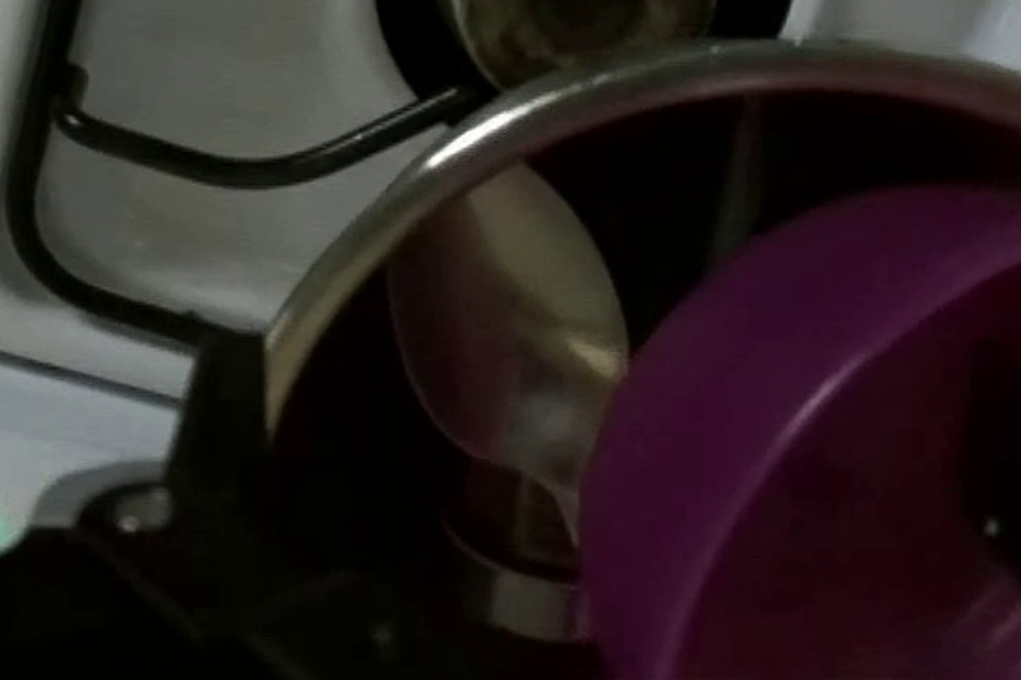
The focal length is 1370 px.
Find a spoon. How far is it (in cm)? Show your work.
Pixel: (503, 293)
Edges: (433, 418), (617, 299)
Size in the image = √((617 - 433)² + (418 - 299)²) = 219 px
True size ≈ 3.9 cm
Depth = focal length · true size / size in the image = 1370 · 3.9 / 219 = 24.4 cm
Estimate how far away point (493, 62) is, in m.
0.318
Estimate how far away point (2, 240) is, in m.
0.333
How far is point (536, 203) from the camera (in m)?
0.239
